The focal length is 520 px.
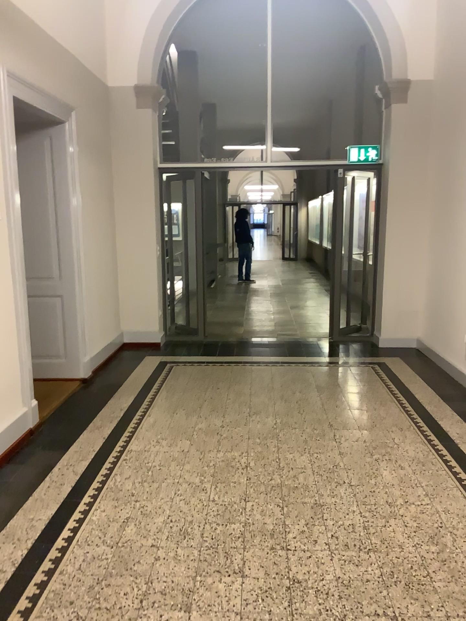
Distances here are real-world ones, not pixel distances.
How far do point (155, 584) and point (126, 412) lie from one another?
200 cm

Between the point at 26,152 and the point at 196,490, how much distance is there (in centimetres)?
305

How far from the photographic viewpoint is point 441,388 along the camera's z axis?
4.45 m

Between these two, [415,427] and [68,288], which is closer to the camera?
[415,427]

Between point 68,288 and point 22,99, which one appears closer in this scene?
point 22,99

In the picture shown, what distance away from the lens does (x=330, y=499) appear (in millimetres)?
2811

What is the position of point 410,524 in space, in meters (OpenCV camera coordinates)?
(0.89, 1.10, 2.58)

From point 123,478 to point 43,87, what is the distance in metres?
3.02

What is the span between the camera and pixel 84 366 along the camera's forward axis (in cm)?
490

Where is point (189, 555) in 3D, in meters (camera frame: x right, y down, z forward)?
(-0.19, 1.15, 2.36)

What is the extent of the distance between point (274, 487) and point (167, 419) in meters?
1.25

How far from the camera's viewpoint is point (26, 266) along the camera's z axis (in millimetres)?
4656

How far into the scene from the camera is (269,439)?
360 cm

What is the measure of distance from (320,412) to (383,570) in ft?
6.02

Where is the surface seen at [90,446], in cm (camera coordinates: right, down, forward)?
(-96, 96, 349)

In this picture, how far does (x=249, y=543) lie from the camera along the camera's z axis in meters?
2.44

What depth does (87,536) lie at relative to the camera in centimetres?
251

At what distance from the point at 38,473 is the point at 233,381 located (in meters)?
2.13

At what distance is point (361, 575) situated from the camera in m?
2.23

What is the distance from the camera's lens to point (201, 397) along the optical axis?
4422 millimetres
